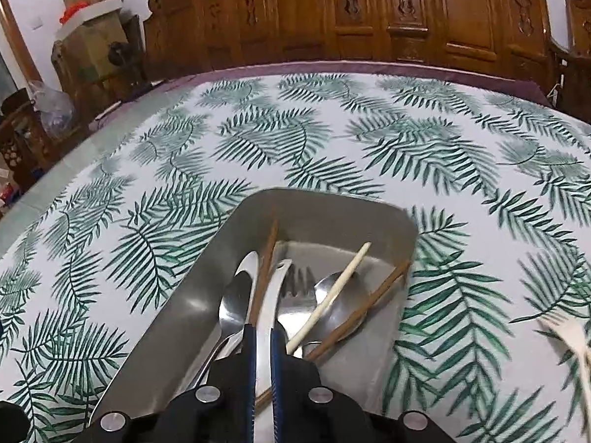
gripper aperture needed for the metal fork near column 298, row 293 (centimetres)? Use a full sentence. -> A grasp on the metal fork near column 298, row 293 requires a jaw opening of about 2.3 cm.
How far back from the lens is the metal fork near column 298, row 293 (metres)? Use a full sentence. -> The metal fork near column 298, row 293 is at a depth of 0.200 m.
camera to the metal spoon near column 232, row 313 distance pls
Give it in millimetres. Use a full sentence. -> In this image, the depth of the metal spoon near column 232, row 313 is roughly 198 mm.
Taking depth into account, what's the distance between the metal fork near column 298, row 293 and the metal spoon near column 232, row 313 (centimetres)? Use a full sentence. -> distance from the metal fork near column 298, row 293 to the metal spoon near column 232, row 313 is roughly 4.5 cm
